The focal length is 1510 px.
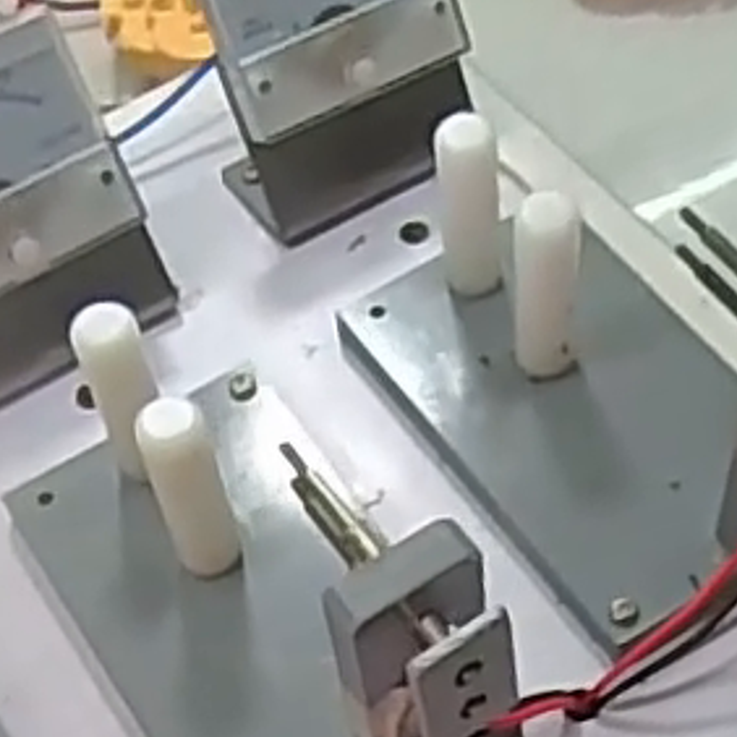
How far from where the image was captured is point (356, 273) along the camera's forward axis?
411 mm

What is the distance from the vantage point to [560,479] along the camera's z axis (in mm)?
356

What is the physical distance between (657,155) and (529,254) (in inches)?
8.04

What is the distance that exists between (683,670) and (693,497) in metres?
0.041

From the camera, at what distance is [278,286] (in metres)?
0.410

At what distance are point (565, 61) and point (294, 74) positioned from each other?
19.1 cm

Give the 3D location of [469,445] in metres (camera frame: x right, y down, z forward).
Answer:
(0.024, 0.019, 0.365)

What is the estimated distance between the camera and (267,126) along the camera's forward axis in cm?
39.3

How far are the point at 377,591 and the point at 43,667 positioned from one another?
122mm

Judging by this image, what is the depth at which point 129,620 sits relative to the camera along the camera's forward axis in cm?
33.6

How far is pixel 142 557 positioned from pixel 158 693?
0.035 meters

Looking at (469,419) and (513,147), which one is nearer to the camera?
(469,419)

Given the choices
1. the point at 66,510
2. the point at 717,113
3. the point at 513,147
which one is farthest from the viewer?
the point at 717,113

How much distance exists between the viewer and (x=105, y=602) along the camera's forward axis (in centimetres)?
34.1

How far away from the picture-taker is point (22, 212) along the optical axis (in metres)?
0.372

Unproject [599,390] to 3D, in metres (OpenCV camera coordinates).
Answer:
(0.056, 0.006, 0.365)

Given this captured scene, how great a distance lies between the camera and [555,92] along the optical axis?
54.9 cm

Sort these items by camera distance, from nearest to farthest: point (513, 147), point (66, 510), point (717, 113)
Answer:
point (66, 510) < point (513, 147) < point (717, 113)

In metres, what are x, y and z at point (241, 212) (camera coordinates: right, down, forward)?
(-0.035, -0.043, 0.426)

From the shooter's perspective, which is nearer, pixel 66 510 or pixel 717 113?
pixel 66 510

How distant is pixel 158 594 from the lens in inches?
13.38

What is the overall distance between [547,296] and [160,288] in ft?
0.351
